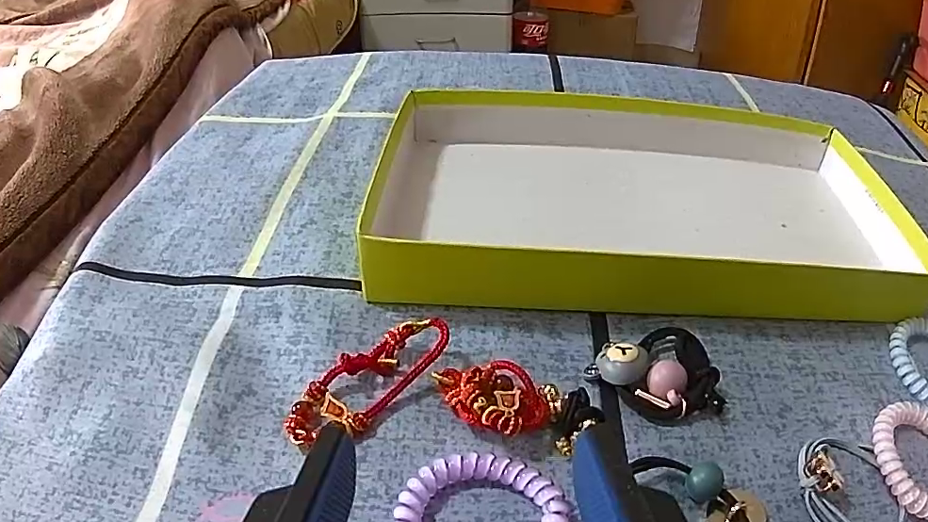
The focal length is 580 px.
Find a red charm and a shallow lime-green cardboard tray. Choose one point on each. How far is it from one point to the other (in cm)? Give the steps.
Red charm: pixel (320, 405), depth ~ 20.0 cm
Shallow lime-green cardboard tray: pixel (399, 269), depth ~ 22.6 cm
Offset in the image plane ~ 5.6 cm
Depth offset = 22.6 - 20.0 = 2.6 cm
Straight-line distance = sqrt(offset in the image plane**2 + depth offset**2) = sqrt(5.6**2 + 2.6**2) = 6.2 cm
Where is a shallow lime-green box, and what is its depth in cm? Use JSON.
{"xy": [519, 201], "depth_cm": 29.3}
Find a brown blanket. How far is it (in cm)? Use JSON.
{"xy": [58, 94], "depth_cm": 53.9}
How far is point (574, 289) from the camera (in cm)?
22.5
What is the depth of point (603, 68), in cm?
43.3
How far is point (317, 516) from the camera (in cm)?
8.7
